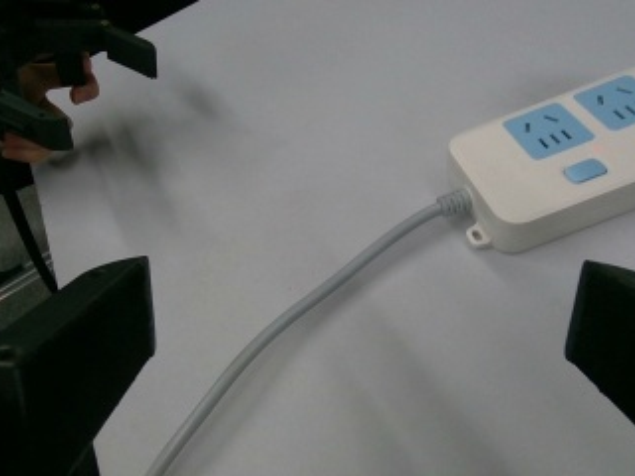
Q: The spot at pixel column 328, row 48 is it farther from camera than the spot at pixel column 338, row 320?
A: Yes.
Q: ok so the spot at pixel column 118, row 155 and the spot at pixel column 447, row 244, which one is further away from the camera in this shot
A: The spot at pixel column 118, row 155.
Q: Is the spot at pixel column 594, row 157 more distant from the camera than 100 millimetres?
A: Yes.
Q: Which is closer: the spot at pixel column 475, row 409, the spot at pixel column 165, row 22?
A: The spot at pixel column 475, row 409.
